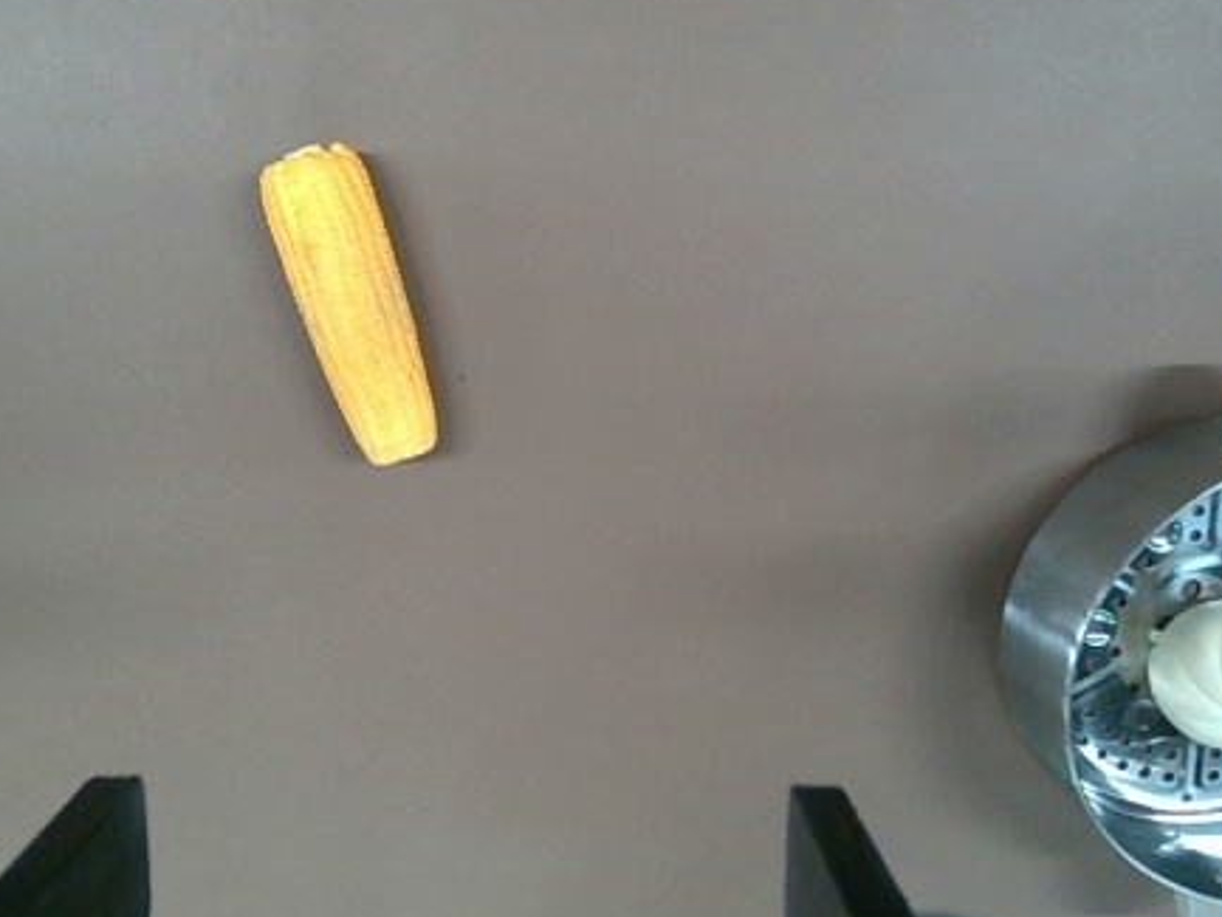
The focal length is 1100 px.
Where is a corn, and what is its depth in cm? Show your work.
Pixel: (325, 218)
Edges: (301, 149), (404, 457)
Size in the image = √((404 − 301)² + (457 − 149)²) = 325 px
Physical size ≈ 15.2 cm
Distance from the camera = focal length × physical size / size in the image = 1100 × 15.2 / 325 = 51.4 cm
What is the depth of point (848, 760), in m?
0.608
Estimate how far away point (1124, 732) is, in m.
0.604
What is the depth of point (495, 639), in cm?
58.9
